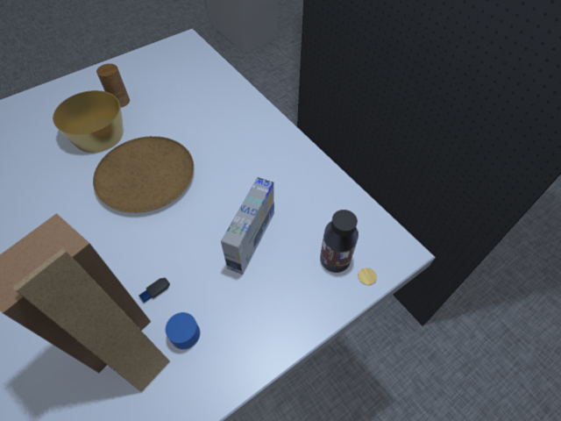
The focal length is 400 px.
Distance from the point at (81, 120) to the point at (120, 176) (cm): 15.1
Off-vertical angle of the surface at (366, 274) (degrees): 90
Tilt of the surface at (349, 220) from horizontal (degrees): 0
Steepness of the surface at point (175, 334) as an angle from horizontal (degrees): 0
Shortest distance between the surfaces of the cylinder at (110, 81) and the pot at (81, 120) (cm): 1.9
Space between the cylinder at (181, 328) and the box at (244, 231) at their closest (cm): 8.1
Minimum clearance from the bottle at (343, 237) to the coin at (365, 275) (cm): 1.5
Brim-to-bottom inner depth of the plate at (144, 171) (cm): 1.0
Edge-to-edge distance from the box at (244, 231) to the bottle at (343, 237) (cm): 8.6
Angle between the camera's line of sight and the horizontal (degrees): 55
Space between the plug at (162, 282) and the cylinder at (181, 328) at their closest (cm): 4.6
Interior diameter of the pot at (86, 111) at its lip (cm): 10.1
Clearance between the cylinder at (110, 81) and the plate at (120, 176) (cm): 10.2
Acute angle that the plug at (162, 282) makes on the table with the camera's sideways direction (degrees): 41
